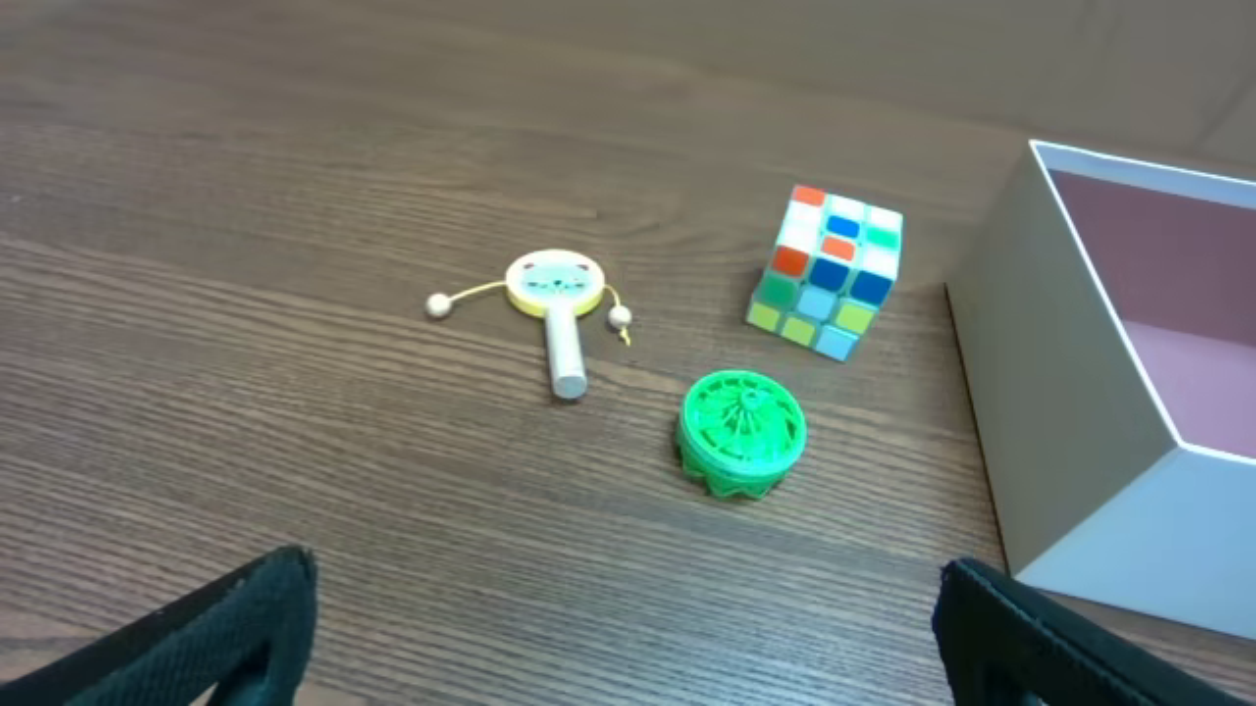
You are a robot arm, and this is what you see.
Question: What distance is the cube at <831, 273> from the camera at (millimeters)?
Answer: about 292 mm

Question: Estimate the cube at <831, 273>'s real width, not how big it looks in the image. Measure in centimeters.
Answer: about 5.5 cm

